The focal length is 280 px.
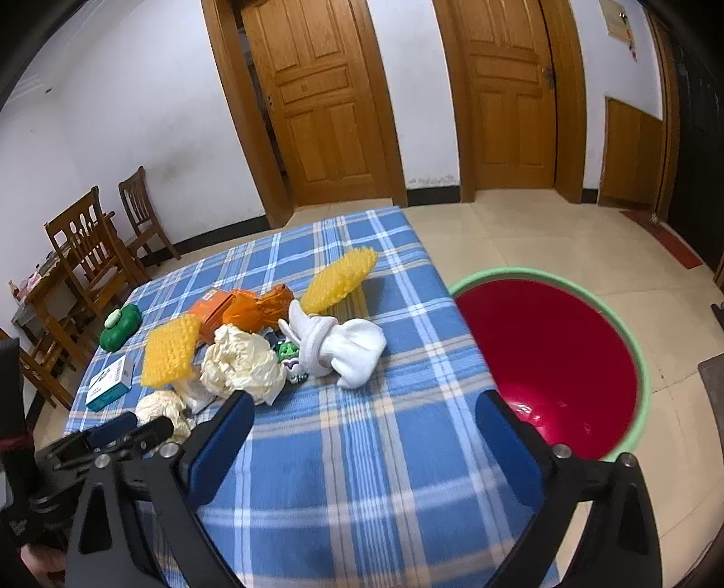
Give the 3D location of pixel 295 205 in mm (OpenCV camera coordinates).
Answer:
(-546, -886, 2090)

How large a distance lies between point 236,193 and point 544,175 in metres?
2.32

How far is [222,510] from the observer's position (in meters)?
0.14

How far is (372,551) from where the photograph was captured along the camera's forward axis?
11.1cm

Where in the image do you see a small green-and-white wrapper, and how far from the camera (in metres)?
(290, 358), 0.206 metres

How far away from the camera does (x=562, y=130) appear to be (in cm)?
127.0

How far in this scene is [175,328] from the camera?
7.71 inches

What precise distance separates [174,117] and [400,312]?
2186 millimetres

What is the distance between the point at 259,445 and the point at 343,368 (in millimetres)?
85

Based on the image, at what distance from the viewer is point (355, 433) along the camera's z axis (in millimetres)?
169

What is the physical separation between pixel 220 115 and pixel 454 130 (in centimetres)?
149.3

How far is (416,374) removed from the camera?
193mm

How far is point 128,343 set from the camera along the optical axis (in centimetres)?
30.9

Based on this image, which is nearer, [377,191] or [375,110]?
[375,110]

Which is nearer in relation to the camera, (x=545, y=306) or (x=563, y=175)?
(x=545, y=306)

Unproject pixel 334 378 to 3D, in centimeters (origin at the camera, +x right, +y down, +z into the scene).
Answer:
(-2.1, 4.9, 20.5)

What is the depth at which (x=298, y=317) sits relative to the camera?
0.20 m

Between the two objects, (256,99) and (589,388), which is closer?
(589,388)
